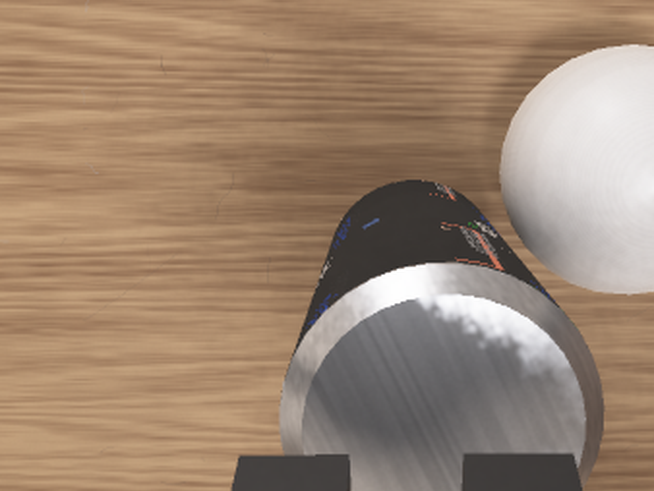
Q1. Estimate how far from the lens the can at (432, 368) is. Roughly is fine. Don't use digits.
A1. Five inches.

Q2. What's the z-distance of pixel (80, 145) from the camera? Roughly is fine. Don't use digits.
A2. Ten inches.

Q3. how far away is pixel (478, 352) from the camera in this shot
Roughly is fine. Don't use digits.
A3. Five inches.

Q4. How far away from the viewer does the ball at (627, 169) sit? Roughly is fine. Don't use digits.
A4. Seven inches.

